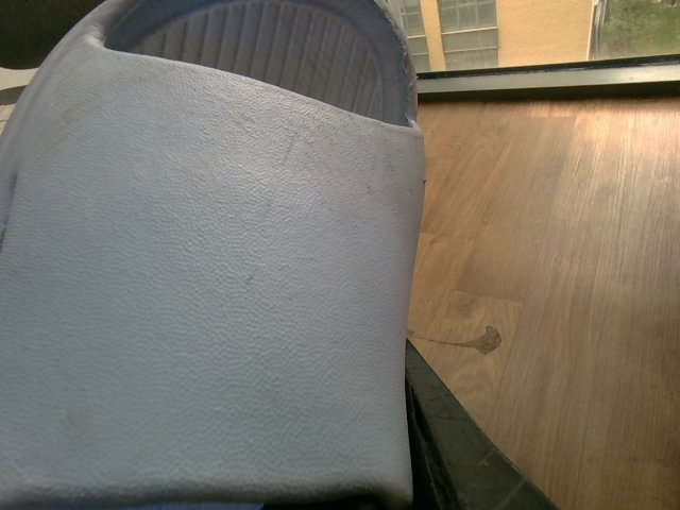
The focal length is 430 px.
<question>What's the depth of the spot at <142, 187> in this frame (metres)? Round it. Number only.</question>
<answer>0.06</answer>
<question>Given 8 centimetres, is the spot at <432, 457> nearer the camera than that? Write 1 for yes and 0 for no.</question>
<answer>1</answer>
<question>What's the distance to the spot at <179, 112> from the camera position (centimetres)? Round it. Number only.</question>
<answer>7</answer>
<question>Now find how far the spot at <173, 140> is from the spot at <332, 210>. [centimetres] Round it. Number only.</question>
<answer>3</answer>
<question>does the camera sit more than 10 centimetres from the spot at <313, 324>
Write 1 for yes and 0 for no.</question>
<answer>0</answer>
